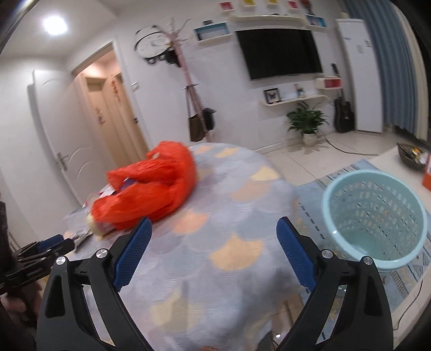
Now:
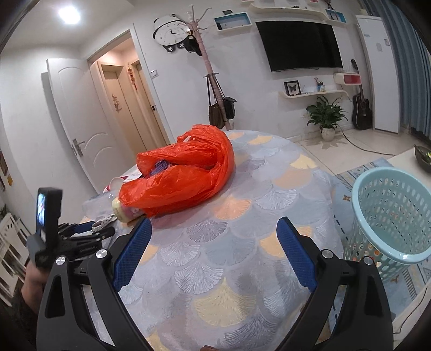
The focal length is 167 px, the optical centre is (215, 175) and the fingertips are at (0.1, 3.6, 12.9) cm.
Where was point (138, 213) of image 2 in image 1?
[110, 227]
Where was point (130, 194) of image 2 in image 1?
[101, 210]
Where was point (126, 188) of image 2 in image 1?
[98, 204]
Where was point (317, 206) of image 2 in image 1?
[272, 219]
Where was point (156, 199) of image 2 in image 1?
[119, 215]
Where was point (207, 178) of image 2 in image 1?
[167, 194]
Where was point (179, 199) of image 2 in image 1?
[140, 214]
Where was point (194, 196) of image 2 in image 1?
[155, 212]
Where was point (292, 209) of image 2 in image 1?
[245, 222]
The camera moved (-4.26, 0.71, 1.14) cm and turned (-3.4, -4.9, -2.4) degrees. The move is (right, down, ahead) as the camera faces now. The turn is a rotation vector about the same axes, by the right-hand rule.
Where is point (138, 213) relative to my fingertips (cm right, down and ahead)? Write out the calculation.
Same point in image 1: (110, 227)
Lens distortion: too large to triangulate
Depth ~ 26.3 cm
Right of the camera ~ -13.4 cm
Down from the camera ~ 6.6 cm
Offset = (right, down, depth) - fingertips = (-13.4, 6.6, 26.3) - (0.1, 3.6, 12.9) = (-13.5, 3.0, 13.4) cm
Would closing now pinch that exact spot? no
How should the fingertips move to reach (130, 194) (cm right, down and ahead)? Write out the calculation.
Same point in image 1: (101, 210)
Lens distortion: too large to triangulate
Depth ~ 23.6 cm
Right of the camera ~ -13.4 cm
Down from the camera ~ 3.0 cm
Offset = (right, down, depth) - fingertips = (-13.4, 3.0, 23.6) - (0.1, 3.6, 12.9) = (-13.5, -0.6, 10.7) cm
Would closing now pinch that exact spot? no
